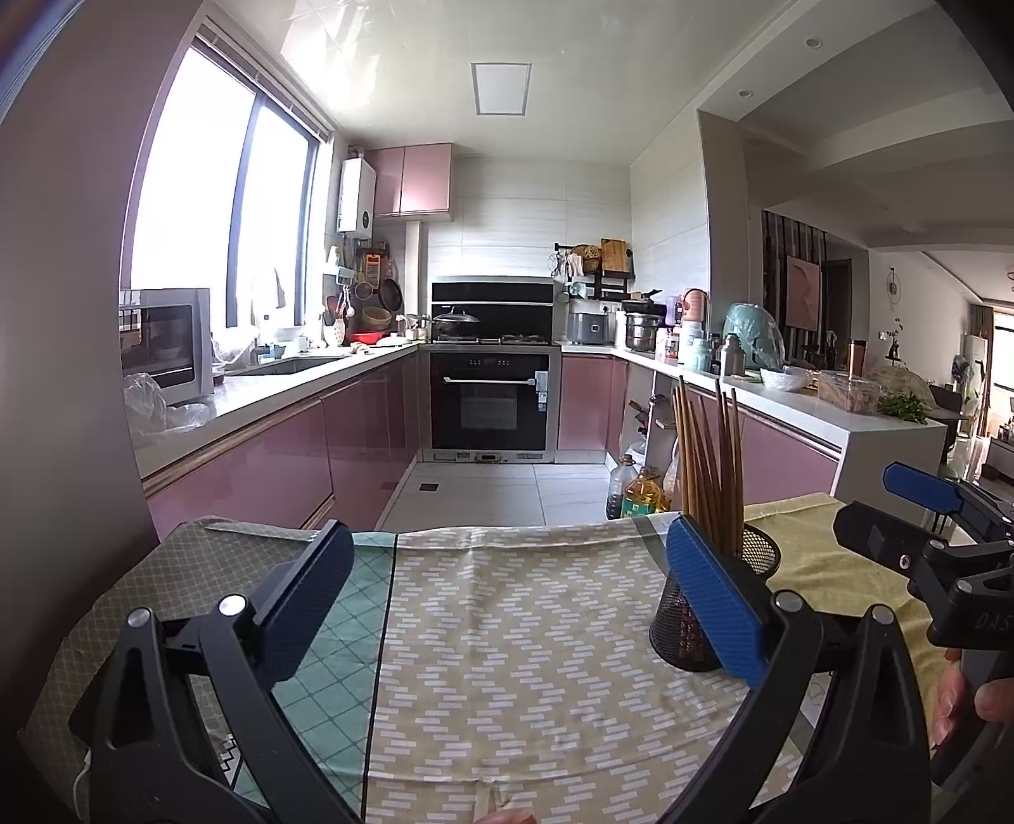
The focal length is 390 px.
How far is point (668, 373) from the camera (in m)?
1.544
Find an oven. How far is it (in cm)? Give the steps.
Pixel: (491, 404)
Endpoints: (423, 402), (558, 404)
Span in pixels = √((558 - 423)² + (404 - 402)²) = 135 px
True span ≈ 86.2 cm
Depth = focal length × true span / span in pixels = 390 × 86.2 / 135 = 249.0 cm
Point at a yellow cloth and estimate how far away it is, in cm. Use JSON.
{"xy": [808, 539], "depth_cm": 37.4}
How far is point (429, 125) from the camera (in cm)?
201.2
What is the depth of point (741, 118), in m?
1.382
